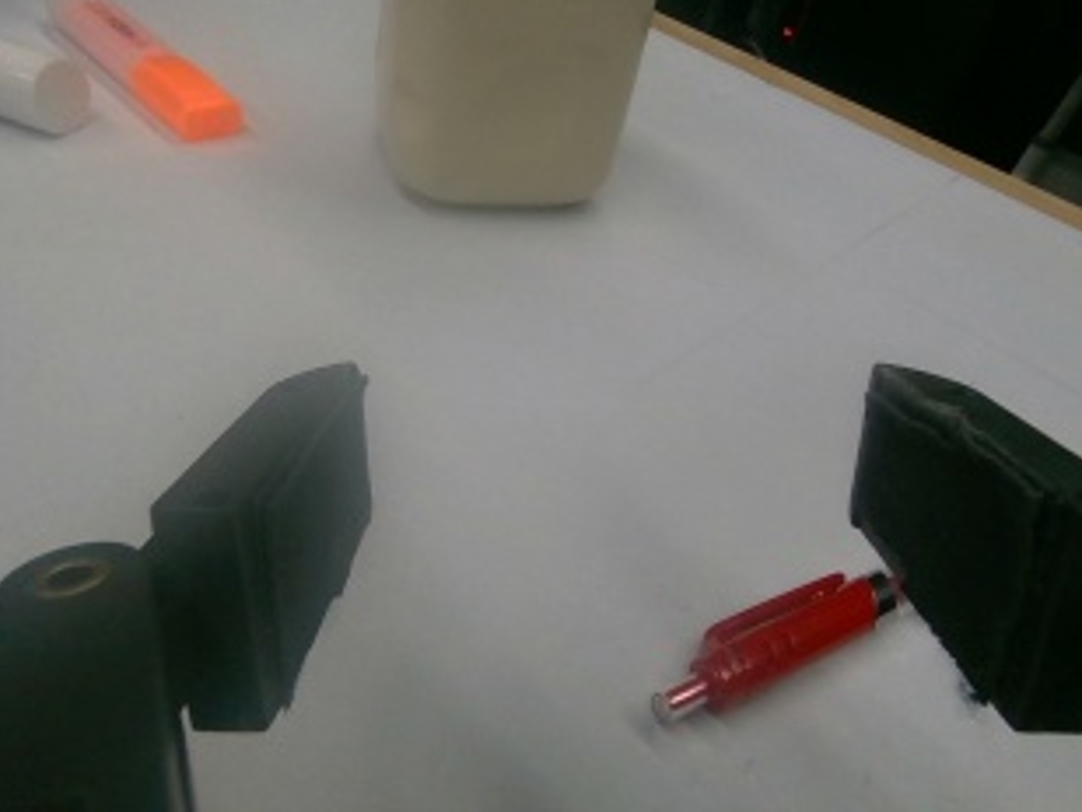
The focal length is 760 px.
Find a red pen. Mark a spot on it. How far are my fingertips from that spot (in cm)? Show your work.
Where the fingertips would meet: pixel (612, 436), depth ≈ 11.2 cm
Red pen: pixel (779, 635), depth ≈ 15.3 cm
Ahead = object depth - fingertip depth = 15.3 - 11.2 = 4.1 cm
Right of the fingertips ≈ 3.7 cm
Down from the fingertips ≈ 4.3 cm
Straight-line distance = √(ahead² + right² + down²) = √(4.1² + 3.7² + 4.3²) = 7.0 cm
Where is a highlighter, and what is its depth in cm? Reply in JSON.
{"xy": [173, 89], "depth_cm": 27.3}
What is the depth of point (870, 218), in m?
0.333
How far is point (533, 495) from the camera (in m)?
0.182
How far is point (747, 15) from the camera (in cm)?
179.0
